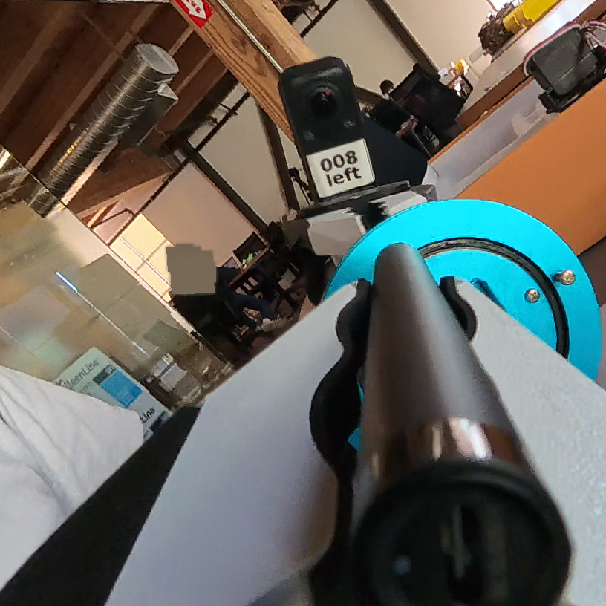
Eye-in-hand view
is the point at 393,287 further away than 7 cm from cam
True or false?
True
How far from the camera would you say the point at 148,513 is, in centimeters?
8.1
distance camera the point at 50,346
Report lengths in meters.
3.376
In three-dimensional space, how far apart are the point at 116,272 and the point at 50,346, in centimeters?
83.7
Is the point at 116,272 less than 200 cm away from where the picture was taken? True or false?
False
